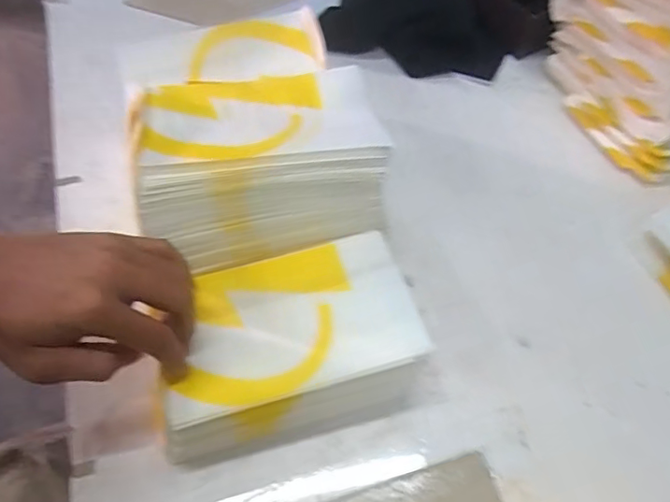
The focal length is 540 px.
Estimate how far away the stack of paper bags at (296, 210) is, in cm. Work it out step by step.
Opposite edges: (223, 24), (307, 437)
Actual size ≈ 34.1 cm
Size in pixels = √((307 − 223)² + (437 − 24)²) = 421 px
Depth = focal length × actual size / size in pixels = 540 × 34.1 / 421 = 43.7 cm
